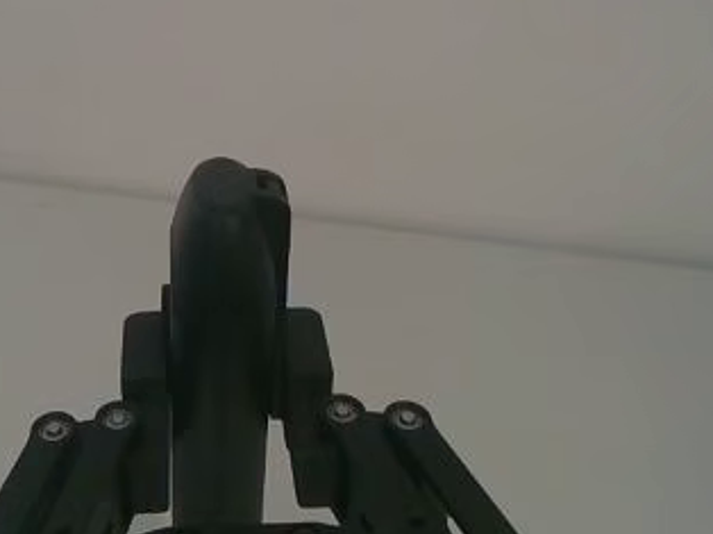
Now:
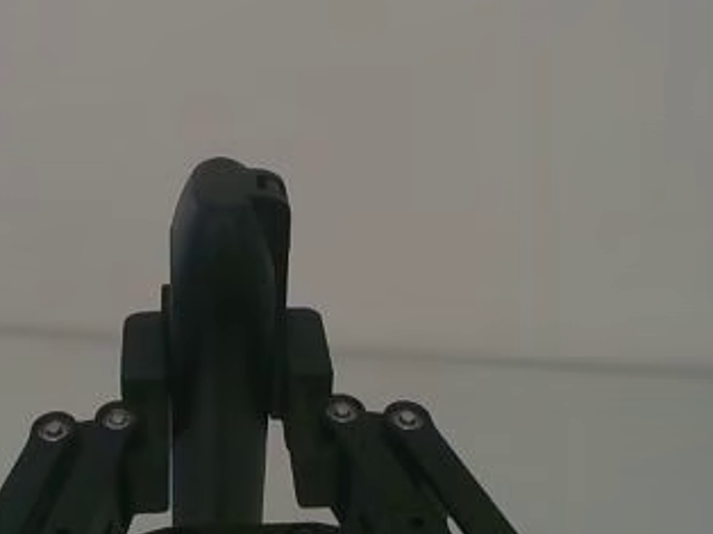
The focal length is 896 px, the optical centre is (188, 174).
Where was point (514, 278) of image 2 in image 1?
[379, 137]
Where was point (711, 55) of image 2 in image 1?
out of view
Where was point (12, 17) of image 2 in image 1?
out of view
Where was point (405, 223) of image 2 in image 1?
[282, 71]
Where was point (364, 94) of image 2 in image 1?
out of view
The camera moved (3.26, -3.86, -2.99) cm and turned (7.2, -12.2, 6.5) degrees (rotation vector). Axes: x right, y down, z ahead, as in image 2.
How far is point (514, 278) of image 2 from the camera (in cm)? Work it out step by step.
Match in image 1: (379, 137)
Lens distortion: small
Corrected for the turn = (379, 137) rotated by (-7.2, 12.2, -6.5) degrees = (592, 217)
Shift in x = 592 - 514 = 78 px
Pixels from centre = 592 - 188 = 404 px
Depth = (focal length * move right - pixels from centre * move ahead) / shift = (896 * 3.26 - 404 * (-2.99)) / 78 = (2920.96 - (-1207.96)) / 78 = 4128.92 / 78 = 52.9 cm
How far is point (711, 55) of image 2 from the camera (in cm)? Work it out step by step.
Match in image 1: out of view, so can't triangulate
Depth by eye ~ 45.2 cm
